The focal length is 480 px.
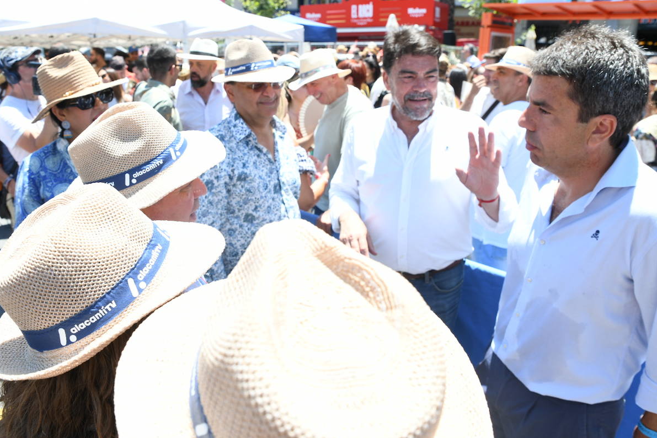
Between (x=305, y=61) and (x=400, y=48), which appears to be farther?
(x=305, y=61)

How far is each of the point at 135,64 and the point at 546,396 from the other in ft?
33.8

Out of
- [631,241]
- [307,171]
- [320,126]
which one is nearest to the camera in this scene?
[631,241]

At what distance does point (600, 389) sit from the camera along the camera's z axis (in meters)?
1.85

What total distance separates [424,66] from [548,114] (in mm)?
1120

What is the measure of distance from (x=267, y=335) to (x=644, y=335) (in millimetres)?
1707

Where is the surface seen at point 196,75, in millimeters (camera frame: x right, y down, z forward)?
(-1686, -1828, 6137)

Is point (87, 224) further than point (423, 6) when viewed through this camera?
No

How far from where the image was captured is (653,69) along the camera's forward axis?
24.3 ft

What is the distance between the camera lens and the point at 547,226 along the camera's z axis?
2.00 metres

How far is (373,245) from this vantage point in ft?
9.53

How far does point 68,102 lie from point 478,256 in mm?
3311

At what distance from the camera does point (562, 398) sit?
6.22ft

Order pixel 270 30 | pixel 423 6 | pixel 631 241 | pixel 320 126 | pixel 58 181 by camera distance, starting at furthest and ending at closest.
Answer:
1. pixel 423 6
2. pixel 270 30
3. pixel 320 126
4. pixel 58 181
5. pixel 631 241

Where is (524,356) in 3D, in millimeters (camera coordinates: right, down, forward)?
(809, 569, 2008)

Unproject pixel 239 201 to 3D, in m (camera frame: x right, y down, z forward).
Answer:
(-0.52, -0.10, 2.79)

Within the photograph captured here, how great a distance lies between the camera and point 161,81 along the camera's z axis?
6080mm

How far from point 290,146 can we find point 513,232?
5.20ft

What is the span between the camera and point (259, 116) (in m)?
2.95

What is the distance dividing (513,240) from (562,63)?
81 centimetres

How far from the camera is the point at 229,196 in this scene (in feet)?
9.08

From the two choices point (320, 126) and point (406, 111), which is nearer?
point (406, 111)

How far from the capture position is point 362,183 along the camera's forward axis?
289 cm
